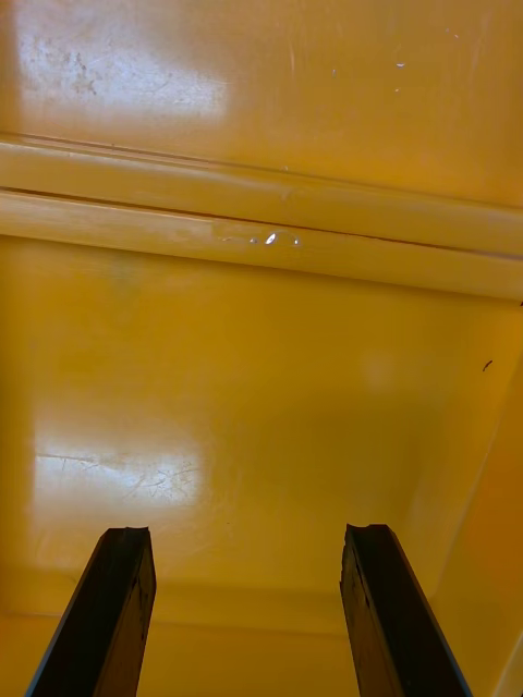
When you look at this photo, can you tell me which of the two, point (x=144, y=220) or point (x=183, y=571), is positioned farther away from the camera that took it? Point (x=183, y=571).
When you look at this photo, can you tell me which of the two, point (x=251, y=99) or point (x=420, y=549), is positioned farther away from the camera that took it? Point (x=420, y=549).
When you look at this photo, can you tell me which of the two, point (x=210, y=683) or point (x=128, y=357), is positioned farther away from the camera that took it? Point (x=210, y=683).
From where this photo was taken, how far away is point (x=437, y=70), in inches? 7.5 inches.
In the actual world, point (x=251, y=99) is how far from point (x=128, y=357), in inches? 5.6 inches.
